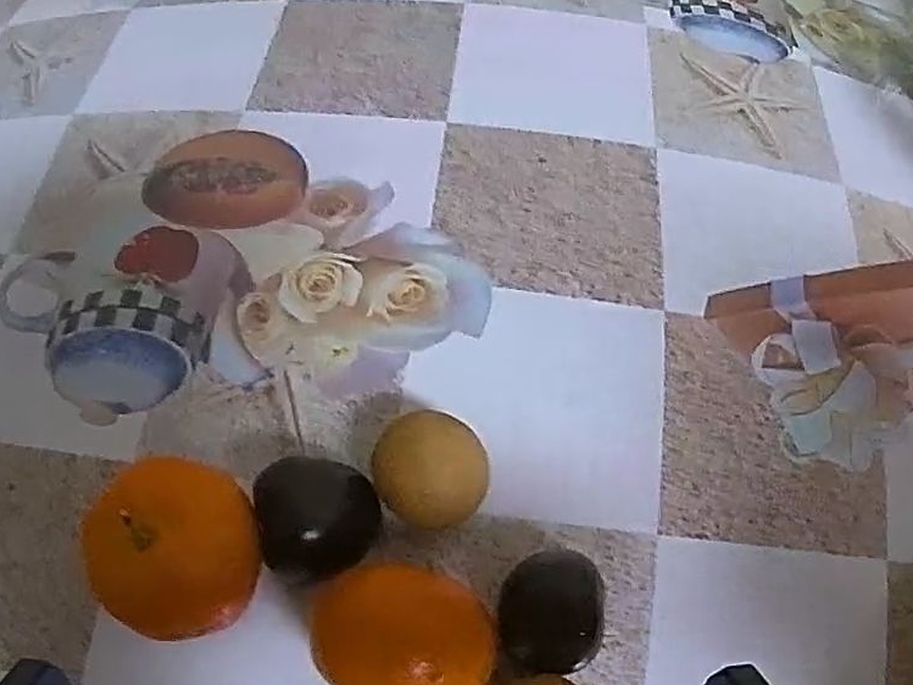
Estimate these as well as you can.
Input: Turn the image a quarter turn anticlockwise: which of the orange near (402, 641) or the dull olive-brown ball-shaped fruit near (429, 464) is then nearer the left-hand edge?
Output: the dull olive-brown ball-shaped fruit
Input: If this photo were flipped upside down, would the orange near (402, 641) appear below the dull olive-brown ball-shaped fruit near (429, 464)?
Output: no
